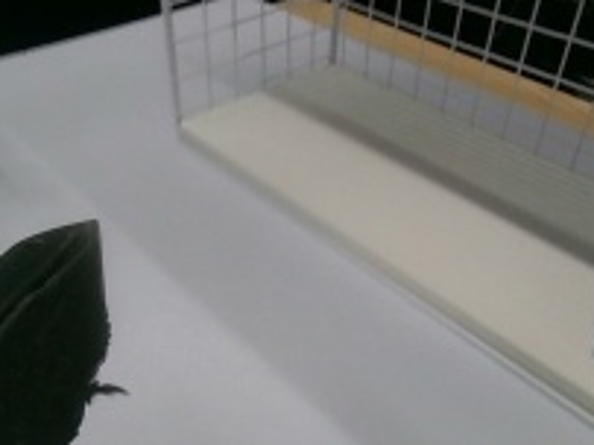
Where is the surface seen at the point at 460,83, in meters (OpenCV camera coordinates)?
(0.136, -0.116, 0.532)

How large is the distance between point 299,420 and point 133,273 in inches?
5.02

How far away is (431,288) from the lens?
32.0 centimetres

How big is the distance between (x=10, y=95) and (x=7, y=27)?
35.0cm

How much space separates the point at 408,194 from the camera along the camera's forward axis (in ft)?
1.255

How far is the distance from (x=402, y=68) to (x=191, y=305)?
0.312 m

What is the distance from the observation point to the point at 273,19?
25.56 inches

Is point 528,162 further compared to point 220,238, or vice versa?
point 528,162

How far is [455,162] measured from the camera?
411 millimetres

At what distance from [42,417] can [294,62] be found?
0.517 metres

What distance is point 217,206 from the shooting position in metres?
0.392

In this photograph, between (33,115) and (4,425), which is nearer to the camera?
(4,425)

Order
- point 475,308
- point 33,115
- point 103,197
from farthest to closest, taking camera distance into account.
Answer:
point 33,115
point 103,197
point 475,308

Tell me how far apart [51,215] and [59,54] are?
9.65 inches

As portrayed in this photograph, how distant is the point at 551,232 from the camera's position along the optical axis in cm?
35.5

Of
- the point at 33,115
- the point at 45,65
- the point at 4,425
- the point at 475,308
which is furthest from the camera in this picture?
the point at 45,65

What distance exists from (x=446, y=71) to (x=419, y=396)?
1.084 ft

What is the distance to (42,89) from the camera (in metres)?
0.511

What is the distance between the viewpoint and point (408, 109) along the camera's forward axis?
46.6 centimetres

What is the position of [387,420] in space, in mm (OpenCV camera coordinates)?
(39, 85, 274)

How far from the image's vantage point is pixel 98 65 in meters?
0.550

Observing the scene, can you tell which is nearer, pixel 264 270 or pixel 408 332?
pixel 408 332

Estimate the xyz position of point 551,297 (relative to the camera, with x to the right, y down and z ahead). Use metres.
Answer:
(0.126, 0.037, 0.315)
